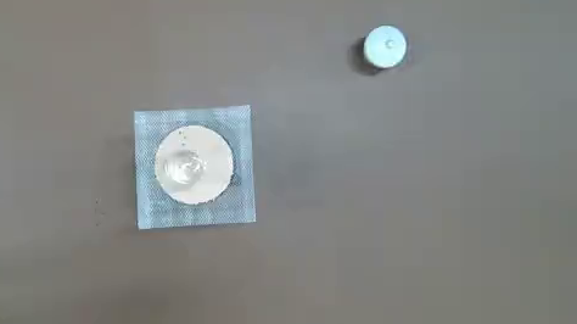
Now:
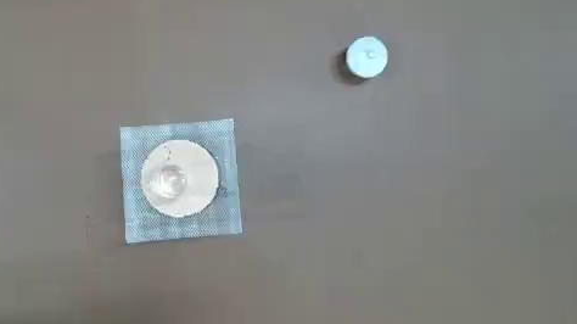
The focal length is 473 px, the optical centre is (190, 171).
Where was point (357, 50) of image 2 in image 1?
[375, 40]
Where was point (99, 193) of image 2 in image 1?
[109, 178]
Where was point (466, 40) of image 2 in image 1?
[486, 32]
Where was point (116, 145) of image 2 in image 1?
[128, 130]
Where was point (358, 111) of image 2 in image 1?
[373, 102]
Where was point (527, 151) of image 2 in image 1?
[543, 146]
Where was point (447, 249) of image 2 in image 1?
[459, 243]
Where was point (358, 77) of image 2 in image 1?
[375, 67]
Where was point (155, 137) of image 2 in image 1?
[170, 122]
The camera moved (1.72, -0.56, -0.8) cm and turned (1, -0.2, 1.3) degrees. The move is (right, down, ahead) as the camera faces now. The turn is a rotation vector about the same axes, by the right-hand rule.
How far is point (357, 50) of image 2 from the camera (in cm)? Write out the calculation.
Match in image 1: (375, 40)
Lens distortion: small
Without the rotation = (375, 40) rotated by (-1, 0.2, -1.3) degrees = (373, 45)
Parallax in x = 373 - 357 = 16 px
Pixels from centre = 373 - 190 = 183 px
Depth = (focal length × move right - pixels from centre × move ahead) / parallax = (473 × 1.72 - 183 × (-0.8)) / 16 = (813.56 - (-146.4)) / 16 = 959.96 / 16 = 60.0 cm
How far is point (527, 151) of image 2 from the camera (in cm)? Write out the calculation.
Match in image 1: (543, 146)
Lens distortion: small
Without the rotation = (543, 146) rotated by (-1, 0.2, -1.3) degrees = (545, 146)
Parallax in x = 545 - 527 = 18 px
Pixels from centre = 545 - 190 = 355 px
Depth = (focal length × move right - pixels from centre × move ahead) / parallax = (473 × 1.72 - 355 × (-0.8)) / 18 = (813.56 - (-284)) / 18 = 1097.56 / 18 = 61.0 cm
